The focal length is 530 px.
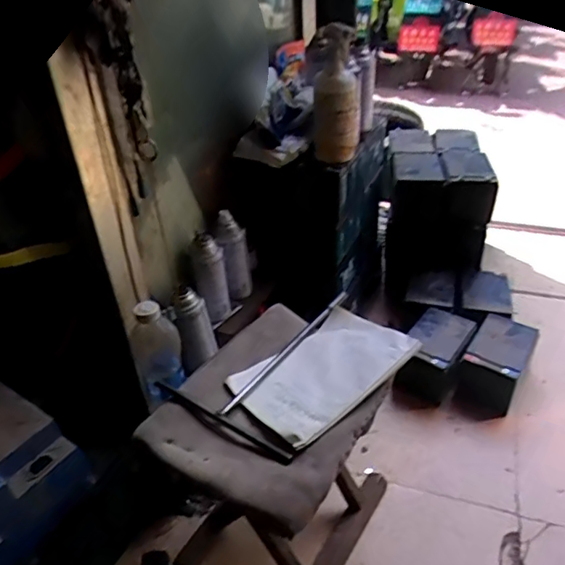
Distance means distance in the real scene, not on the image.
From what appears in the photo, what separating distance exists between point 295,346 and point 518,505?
1.426ft

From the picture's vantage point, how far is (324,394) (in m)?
0.633

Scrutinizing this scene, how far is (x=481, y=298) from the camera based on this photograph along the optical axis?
1072mm

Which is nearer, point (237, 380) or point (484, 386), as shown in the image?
point (237, 380)

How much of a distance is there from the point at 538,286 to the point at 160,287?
908 mm

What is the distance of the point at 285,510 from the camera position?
0.522 meters

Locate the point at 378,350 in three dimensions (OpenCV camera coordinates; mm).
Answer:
(121, 85, 670)

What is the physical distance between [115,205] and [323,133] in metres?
0.380

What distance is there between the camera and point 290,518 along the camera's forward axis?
0.520 meters

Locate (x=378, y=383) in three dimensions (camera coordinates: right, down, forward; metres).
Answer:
(0.113, 0.119, 0.627)

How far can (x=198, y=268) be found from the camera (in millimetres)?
861

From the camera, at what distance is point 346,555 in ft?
2.393

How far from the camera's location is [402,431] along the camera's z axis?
92.5 cm

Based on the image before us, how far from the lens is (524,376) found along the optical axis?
3.370 feet

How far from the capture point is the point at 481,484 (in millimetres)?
845

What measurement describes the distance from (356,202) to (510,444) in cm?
50.7

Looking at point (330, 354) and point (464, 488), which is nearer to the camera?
point (330, 354)

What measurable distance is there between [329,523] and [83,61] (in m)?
0.706

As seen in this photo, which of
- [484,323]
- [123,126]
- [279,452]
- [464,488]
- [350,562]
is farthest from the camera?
[484,323]

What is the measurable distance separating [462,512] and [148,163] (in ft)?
2.266

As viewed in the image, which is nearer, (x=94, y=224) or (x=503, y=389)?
(x=94, y=224)

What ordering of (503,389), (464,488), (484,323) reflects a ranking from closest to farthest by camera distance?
(464,488) → (503,389) → (484,323)

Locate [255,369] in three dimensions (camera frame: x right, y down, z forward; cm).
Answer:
(-3.5, 11.2, 68.7)
